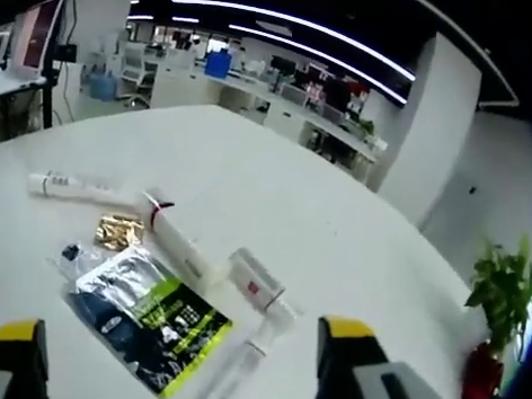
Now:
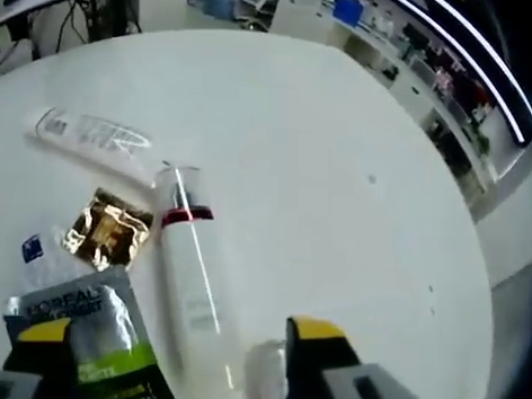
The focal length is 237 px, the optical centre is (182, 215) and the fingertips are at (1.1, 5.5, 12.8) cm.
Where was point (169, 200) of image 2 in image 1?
[148, 207]
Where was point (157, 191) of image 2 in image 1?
[138, 205]
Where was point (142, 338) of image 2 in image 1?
[167, 274]
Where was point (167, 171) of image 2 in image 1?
[140, 194]
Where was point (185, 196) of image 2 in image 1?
[155, 201]
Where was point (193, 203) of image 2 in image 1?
[161, 202]
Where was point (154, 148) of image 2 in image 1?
[127, 184]
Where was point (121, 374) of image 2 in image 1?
[166, 296]
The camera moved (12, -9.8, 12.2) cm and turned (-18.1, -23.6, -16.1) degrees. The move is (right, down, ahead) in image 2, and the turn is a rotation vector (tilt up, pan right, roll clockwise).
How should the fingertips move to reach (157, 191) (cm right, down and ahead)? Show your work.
Match in image 1: (138, 205)
Lens distortion: small
Corrected for the turn = (138, 205) rotated by (18.1, 23.6, 16.1) degrees = (253, 127)
Parallax in x = 253 - 157 = 96 px
Pixels from centre = 253 - 182 = 71 px
Depth = (focal length · move right - pixels from centre · move ahead) / parallax = (237 · 12 - 71 · 12.2) / 96 = (2844 - 866.2) / 96 = 1977.8 / 96 = 20.6 cm
Right of the camera = (x - centre x) · depth / focal length = (157 - 182) · 20.6 / 237 = -2.2 cm
Down from the camera = (y - centre y) · depth / focal length = (191 - 215) · 20.6 / 237 = -2.1 cm
From the fingertips = (right, down, depth) - fingertips = (-2.2, -2.1, 20.6) - (1.1, 5.5, 12.8) = (-3.3, -7.6, 7.8) cm
Would closing now pinch that exact spot? no
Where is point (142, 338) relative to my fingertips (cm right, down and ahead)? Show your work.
Match in image 1: (167, 274)
Lens distortion: too large to triangulate
Estimated depth ≈ 15.3 cm
Right of the camera ≈ -2.8 cm
Down from the camera ≈ 8.9 cm
From the fingertips = (right, down, depth) - fingertips = (-2.8, 8.9, 15.3) - (1.1, 5.5, 12.8) = (-3.9, 3.4, 2.5) cm
Would closing now pinch that exact spot? no
